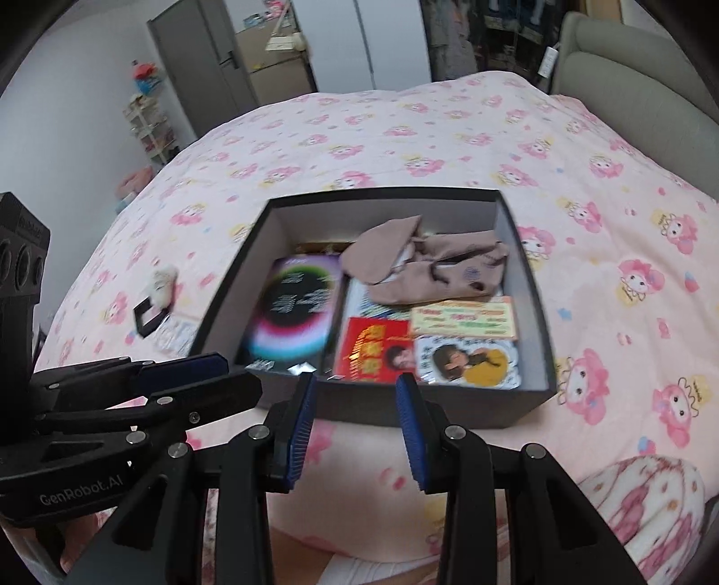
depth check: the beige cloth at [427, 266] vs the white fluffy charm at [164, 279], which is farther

The white fluffy charm

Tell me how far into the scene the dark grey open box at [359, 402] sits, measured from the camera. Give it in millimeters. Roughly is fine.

207 mm

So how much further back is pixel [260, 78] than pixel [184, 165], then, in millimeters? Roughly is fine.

585 mm

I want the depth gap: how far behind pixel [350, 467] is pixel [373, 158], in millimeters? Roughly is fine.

305 mm

